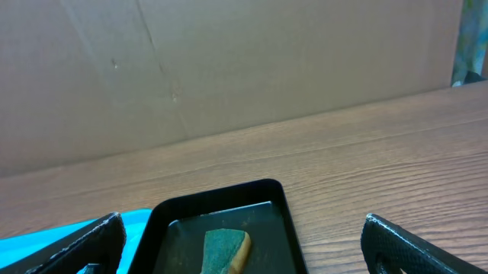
### How far must the end effector travel sideways and vertically to aim directly at the green-and-yellow sponge located at [225, 250]?
1. left by 2 centimeters, then up by 16 centimeters
2. left by 2 centimeters, then down by 16 centimeters
2

### how far from the glossy black tray located at [221, 197] are the gripper tips right now
1. 53 centimeters
2. 27 centimeters
2

### depth from camera for the green-and-yellow sponge located at [225, 250]
1. 28 centimeters
2. 19 centimeters
1

